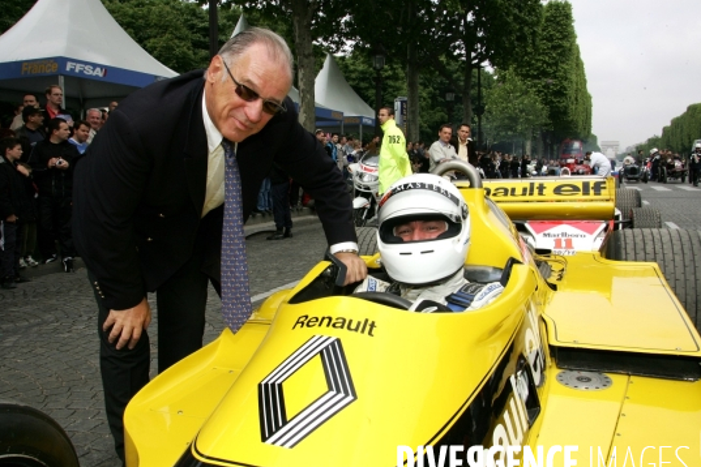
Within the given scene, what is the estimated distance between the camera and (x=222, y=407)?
5.61ft

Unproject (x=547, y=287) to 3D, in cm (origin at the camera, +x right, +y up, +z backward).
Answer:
(99, -27, -322)

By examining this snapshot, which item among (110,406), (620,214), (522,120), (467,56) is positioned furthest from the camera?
(522,120)

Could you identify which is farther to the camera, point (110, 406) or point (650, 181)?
point (650, 181)

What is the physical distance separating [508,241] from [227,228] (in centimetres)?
155

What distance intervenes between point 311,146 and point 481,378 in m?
1.34

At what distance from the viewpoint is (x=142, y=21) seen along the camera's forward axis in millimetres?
35166

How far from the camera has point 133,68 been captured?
10895 mm

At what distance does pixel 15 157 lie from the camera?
261 inches

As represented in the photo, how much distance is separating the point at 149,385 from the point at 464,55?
3080cm

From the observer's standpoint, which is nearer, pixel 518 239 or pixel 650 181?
pixel 518 239

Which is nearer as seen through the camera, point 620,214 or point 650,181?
point 620,214

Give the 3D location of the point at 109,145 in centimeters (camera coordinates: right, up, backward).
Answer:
(-79, 29, -208)

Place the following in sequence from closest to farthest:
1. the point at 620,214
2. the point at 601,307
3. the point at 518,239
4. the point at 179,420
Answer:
1. the point at 179,420
2. the point at 601,307
3. the point at 518,239
4. the point at 620,214

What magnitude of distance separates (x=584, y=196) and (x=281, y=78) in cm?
426

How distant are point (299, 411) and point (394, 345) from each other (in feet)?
1.00

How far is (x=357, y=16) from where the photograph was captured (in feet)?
63.5

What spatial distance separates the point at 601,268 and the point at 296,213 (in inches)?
417

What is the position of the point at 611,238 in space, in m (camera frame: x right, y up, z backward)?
(1.82, -0.03, -4.45)

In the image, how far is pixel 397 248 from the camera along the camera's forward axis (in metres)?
2.57

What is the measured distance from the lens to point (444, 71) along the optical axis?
92.2ft

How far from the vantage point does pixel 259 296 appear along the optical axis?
5.81 metres

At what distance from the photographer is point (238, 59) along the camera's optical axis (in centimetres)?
201
